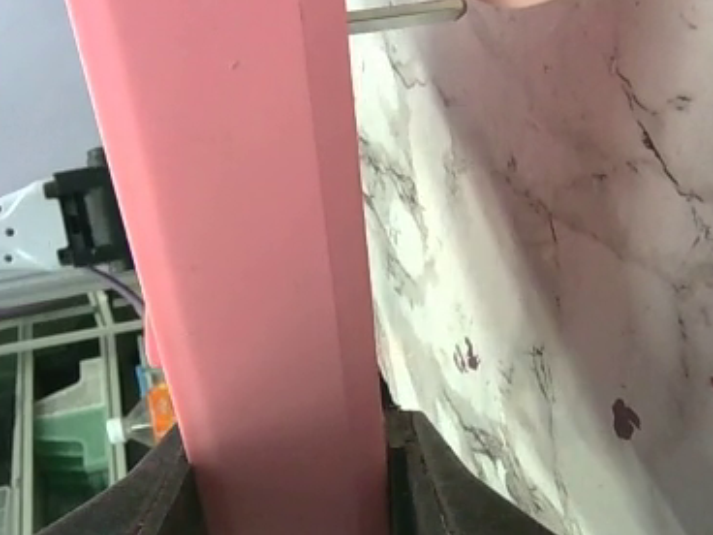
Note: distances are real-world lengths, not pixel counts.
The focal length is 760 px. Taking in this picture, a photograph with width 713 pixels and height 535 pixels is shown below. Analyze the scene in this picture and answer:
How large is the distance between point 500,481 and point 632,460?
7.7 centimetres

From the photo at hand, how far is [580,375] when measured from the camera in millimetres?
155

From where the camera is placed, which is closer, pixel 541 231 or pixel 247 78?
pixel 247 78

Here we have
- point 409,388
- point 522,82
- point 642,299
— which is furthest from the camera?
point 409,388

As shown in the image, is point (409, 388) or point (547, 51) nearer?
point (547, 51)

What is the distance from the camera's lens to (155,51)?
85 millimetres

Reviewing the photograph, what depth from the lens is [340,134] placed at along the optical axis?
9.2 centimetres

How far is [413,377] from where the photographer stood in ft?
0.94

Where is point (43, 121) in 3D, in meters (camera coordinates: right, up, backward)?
(-0.330, 0.154, -0.809)

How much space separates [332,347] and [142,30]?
0.05m

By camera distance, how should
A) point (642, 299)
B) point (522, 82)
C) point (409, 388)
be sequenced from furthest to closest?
1. point (409, 388)
2. point (522, 82)
3. point (642, 299)

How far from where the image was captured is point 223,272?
0.319 ft

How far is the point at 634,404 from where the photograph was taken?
0.448 feet

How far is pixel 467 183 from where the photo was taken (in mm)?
197

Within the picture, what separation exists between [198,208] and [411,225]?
0.16 meters

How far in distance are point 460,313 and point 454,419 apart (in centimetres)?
4.3

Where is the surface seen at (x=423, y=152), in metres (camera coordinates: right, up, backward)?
(0.020, 0.034, -0.227)

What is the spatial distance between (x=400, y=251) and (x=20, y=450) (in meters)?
2.60

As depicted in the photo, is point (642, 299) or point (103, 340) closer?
point (642, 299)

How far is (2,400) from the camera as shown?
9.137ft

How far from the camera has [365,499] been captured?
0.375 ft

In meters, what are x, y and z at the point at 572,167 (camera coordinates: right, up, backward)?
(0.041, 0.019, -0.145)
